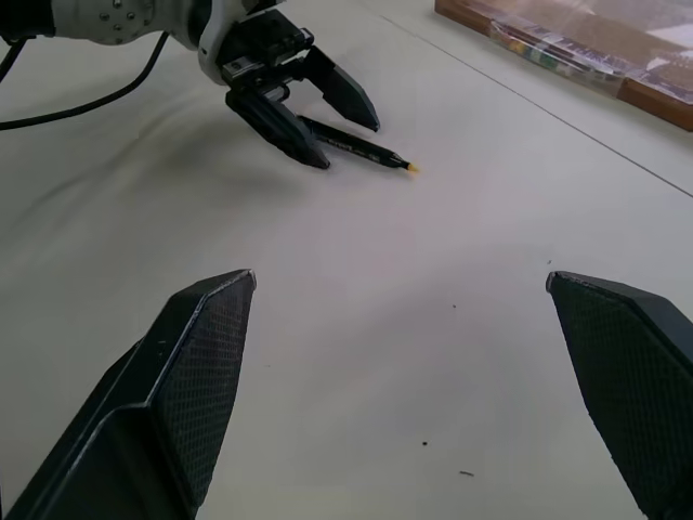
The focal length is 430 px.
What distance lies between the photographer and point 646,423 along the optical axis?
0.068 meters

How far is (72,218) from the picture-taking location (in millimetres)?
298

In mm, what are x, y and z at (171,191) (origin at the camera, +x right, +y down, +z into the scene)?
(-120, -48, 302)

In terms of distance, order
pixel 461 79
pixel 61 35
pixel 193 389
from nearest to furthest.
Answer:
pixel 193 389 < pixel 61 35 < pixel 461 79

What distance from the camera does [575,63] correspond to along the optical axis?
34.5 centimetres

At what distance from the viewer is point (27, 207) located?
0.308m

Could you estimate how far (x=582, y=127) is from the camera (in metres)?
0.311

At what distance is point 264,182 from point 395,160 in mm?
92

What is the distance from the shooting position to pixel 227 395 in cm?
8.1

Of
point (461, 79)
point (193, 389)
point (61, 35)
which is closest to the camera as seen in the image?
point (193, 389)

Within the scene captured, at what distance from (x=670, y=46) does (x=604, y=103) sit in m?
0.088

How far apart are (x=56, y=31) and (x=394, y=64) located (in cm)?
25.9

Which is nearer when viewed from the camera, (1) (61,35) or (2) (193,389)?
(2) (193,389)

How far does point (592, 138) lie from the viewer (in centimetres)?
30.2

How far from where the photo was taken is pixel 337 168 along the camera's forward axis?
0.301 meters

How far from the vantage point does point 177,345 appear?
0.066 m

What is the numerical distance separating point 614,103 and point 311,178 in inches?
9.45

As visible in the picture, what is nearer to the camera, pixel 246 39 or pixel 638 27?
pixel 246 39

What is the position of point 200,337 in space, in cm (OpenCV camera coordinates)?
(-2.3, 1.3, 7.1)

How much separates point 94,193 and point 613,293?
0.332 m

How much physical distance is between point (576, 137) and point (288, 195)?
21.0cm

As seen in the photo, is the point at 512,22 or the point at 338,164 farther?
the point at 512,22

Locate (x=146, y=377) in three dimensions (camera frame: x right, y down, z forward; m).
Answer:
(-0.028, 0.017, 0.061)
